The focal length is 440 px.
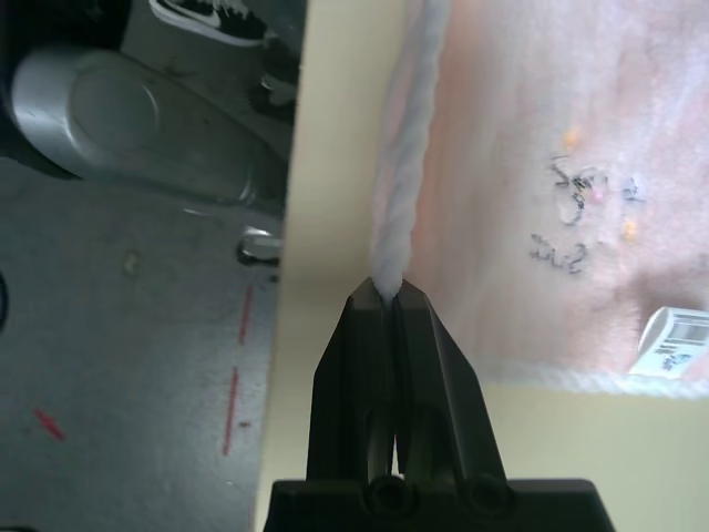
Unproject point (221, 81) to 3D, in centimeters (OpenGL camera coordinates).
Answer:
(-29.3, 42.7, -100.4)

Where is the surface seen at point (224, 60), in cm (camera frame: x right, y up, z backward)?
(-28.6, 47.6, -100.5)

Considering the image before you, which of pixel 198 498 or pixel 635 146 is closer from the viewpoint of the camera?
pixel 635 146

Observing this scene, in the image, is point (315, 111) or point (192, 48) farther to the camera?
point (192, 48)

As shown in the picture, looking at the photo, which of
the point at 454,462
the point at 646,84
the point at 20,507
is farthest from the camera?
the point at 20,507

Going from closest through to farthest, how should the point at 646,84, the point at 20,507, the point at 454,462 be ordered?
the point at 454,462 < the point at 646,84 < the point at 20,507

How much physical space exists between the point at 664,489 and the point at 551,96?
175mm

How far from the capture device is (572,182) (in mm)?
182

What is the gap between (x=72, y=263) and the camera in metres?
0.99

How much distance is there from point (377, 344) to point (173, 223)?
99.4 cm

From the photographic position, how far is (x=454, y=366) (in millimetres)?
90

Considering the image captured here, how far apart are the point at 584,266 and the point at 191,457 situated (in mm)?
1003

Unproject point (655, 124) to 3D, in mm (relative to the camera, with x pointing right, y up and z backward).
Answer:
(127, 59, -179)

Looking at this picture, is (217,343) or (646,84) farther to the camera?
(217,343)

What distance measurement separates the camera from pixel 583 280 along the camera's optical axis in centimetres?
18.4

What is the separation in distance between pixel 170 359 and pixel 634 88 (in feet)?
3.27

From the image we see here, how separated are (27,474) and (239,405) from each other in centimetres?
50.5

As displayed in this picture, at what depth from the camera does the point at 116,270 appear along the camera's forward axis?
0.99 metres

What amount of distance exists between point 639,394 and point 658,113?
119mm

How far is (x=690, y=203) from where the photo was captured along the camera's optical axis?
0.588 feet

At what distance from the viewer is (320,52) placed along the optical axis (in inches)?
7.51

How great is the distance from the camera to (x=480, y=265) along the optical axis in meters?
0.18

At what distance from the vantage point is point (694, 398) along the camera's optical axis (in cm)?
18.7
